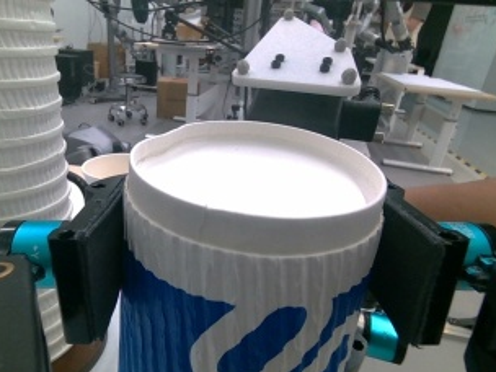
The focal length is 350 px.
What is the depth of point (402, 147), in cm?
337.2
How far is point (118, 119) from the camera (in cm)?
314.0
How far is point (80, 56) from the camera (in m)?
3.704
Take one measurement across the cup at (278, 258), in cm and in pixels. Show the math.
True size ~ 5.3 cm
Opposite edges: (128, 254), (373, 262)
Apparent size = sqrt((373 - 128)**2 + (262 - 254)**2) = 245 px
